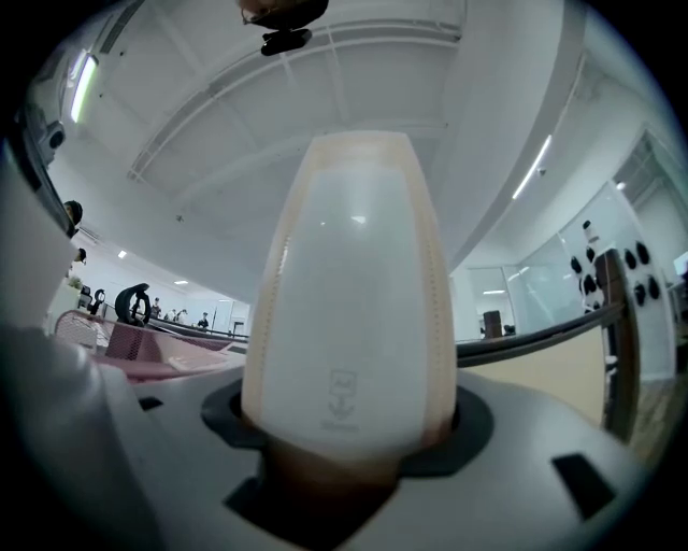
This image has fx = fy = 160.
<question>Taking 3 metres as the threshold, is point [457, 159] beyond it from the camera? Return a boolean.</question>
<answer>false</answer>
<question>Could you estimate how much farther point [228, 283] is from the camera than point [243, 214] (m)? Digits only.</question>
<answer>1.24</answer>
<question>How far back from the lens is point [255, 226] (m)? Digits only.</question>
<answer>3.67</answer>
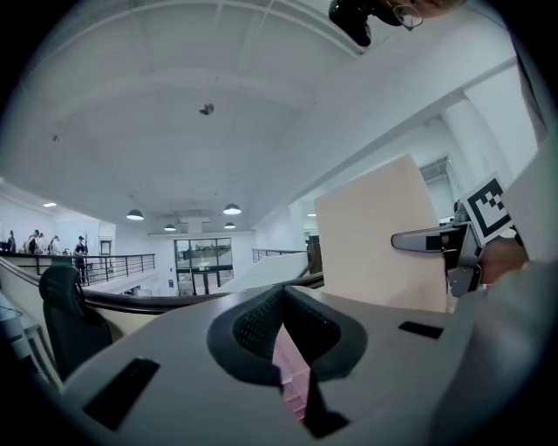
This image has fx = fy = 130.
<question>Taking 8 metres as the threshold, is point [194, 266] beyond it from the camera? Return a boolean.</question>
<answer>false</answer>
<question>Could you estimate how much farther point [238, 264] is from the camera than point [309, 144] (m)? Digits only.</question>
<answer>4.11</answer>
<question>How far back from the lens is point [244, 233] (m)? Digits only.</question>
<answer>6.45</answer>
